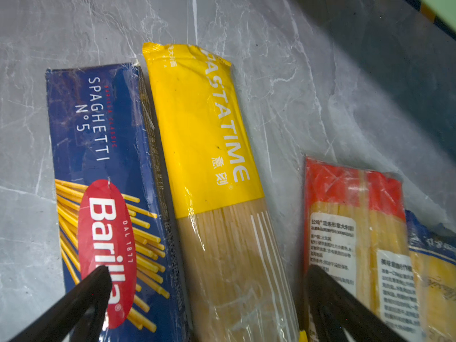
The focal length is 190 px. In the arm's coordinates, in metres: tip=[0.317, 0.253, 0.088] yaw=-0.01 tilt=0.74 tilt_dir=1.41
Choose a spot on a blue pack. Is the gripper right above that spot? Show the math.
Blue pack: pixel (438, 266)
Spot straight below the gripper: (199, 257)
Offset right in the image ≈ 0.198 m
Offset up in the image ≈ -0.011 m
Image right, in the arm's axes = (cos(yaw), sin(yaw)) = (cos(-0.01), sin(-0.01)) = (1.000, -0.010)
Image up, in the arm's axes = (-sin(yaw), cos(yaw)) = (0.010, 1.000)
Move = offset right × image right + offset up × image up = 0.198 × (1.000, -0.010) + (-0.011) × (0.010, 1.000) = (0.198, -0.013) m
Target = tip + move = (0.317, 0.253) + (0.198, -0.013) = (0.515, 0.240) m
Length of the move = √(0.198² + (-0.013)²) = 0.198 m
Lined up (within 0.02 m)? 0.198 ≥ 0.02, so no
